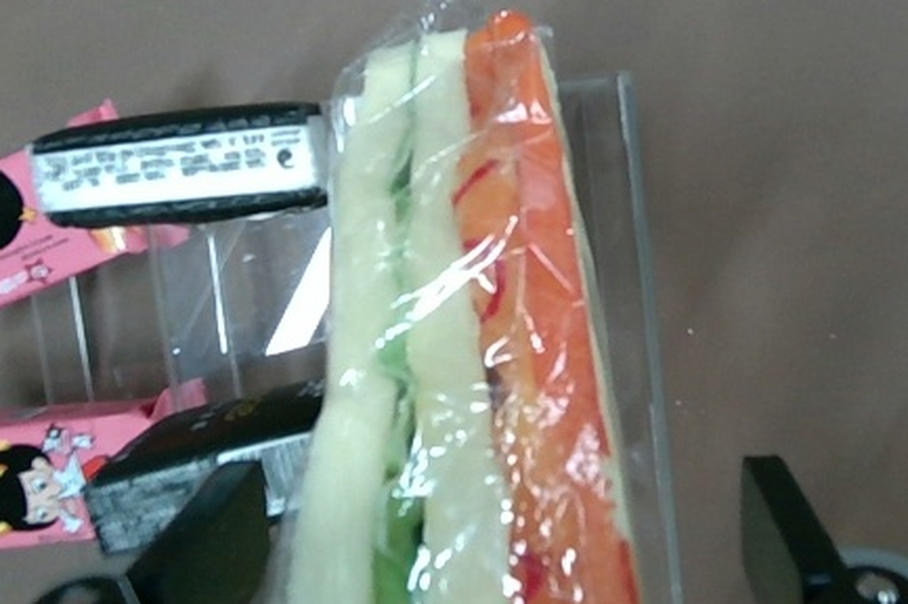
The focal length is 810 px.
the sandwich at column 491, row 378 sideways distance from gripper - left 0.2 cm
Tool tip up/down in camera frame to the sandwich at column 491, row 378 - up
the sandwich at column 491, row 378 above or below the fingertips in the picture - above
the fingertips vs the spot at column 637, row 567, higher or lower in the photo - higher
